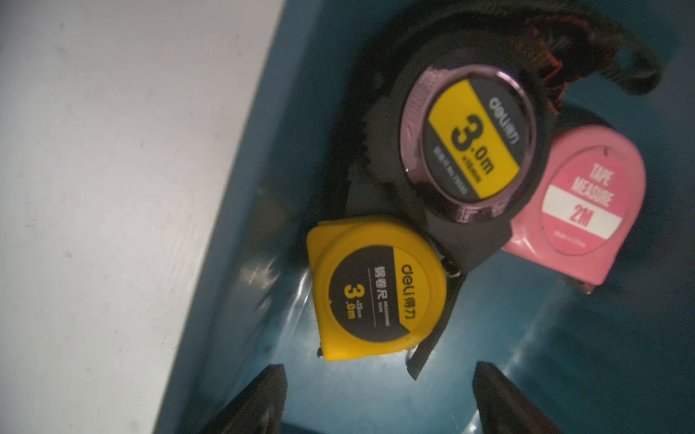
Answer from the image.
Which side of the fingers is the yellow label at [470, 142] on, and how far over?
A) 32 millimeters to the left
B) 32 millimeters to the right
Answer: B
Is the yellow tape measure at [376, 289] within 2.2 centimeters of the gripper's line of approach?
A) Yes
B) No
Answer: B
